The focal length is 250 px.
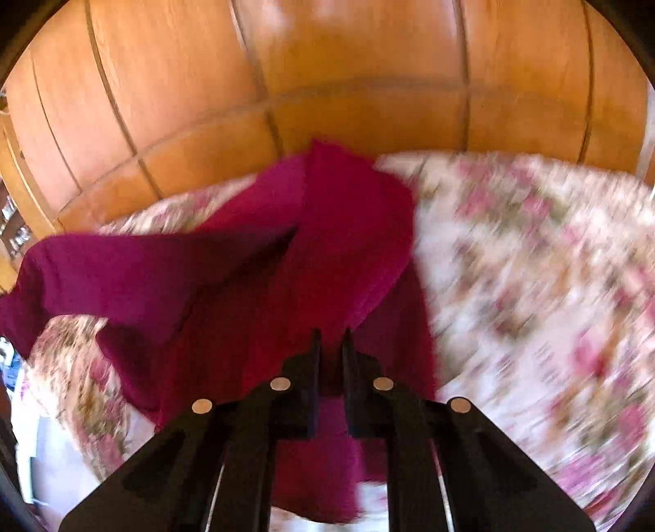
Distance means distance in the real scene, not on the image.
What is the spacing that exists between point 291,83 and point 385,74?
19.1cm

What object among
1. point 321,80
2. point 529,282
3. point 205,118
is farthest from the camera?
point 205,118

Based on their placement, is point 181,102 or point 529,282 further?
point 181,102

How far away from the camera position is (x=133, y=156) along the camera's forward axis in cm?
52.4

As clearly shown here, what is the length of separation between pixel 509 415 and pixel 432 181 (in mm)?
360

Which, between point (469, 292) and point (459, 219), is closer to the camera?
point (469, 292)

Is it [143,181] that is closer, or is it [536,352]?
[536,352]

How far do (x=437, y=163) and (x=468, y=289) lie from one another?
0.293m

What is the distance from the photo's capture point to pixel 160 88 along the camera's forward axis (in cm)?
38.7

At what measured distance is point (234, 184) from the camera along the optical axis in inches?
19.76

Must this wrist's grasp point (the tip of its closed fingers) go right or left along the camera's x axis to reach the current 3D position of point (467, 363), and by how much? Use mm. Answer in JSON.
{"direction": "right", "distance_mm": 122}

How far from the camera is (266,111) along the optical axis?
46.6 cm

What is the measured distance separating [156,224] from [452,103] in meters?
0.695

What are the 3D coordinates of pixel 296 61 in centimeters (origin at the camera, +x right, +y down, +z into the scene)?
(-6.1, -43.2, 37.7)

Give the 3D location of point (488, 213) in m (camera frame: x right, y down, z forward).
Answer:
(0.239, -0.095, 0.318)

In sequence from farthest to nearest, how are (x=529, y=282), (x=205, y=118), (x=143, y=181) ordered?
(x=143, y=181)
(x=205, y=118)
(x=529, y=282)

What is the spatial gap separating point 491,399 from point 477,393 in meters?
0.015

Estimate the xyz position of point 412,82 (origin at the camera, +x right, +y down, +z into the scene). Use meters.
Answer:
(0.176, -0.398, 0.391)

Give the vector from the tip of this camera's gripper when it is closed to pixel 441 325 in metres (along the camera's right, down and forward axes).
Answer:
(0.106, 0.008, 0.094)

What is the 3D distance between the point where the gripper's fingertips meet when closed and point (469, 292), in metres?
0.186

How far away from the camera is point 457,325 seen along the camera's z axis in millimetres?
220

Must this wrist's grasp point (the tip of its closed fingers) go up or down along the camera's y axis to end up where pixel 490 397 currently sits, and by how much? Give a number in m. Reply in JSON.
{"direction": "down", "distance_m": 0.065}

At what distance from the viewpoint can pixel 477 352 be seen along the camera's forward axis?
0.648 ft

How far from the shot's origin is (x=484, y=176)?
38.1cm

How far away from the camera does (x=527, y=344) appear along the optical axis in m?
0.187

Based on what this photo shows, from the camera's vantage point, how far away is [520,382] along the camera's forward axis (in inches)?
6.60

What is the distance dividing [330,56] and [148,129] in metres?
0.488
